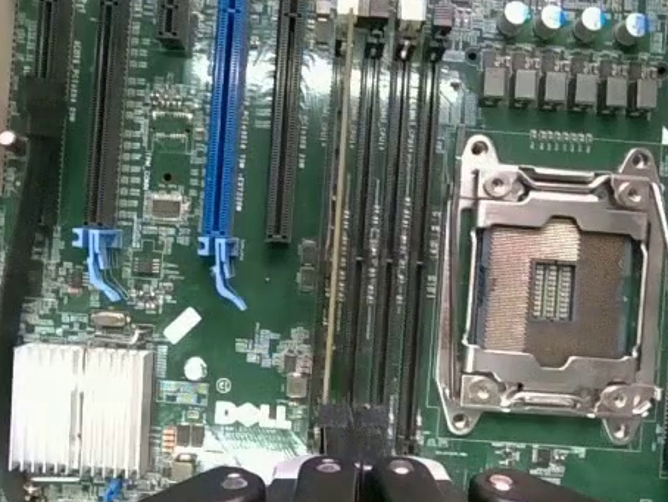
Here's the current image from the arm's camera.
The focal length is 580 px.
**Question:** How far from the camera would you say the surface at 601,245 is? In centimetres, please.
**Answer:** 20.2

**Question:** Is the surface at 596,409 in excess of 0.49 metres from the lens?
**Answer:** Nope.

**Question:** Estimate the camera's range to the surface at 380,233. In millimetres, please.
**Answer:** 200

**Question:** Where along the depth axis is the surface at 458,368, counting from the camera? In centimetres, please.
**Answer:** 20.1

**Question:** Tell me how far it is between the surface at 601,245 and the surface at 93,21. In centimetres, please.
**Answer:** 19.3

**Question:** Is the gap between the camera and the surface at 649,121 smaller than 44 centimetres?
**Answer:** Yep.

